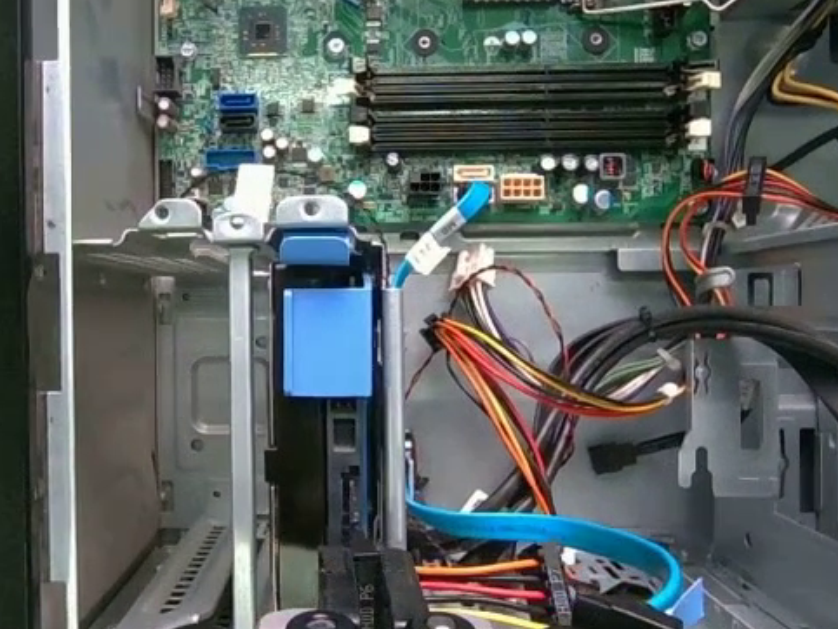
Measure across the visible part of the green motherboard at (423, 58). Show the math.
Physical size ≈ 24.0 cm
Opposite edges: (157, 58), (710, 58)
Size in pixels = 710 - 157 = 553 px
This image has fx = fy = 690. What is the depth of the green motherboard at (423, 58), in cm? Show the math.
Distance = focal length * physical size / size in pixels = 690 * 24.0 / 553 = 29.9 cm
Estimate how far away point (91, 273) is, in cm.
23.5
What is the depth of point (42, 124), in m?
0.157
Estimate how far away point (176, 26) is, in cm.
30.6
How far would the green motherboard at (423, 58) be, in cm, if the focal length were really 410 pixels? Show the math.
Distance = focal length * physical size / size in pixels = 410 * 24.0 / 553 = 17.8 cm
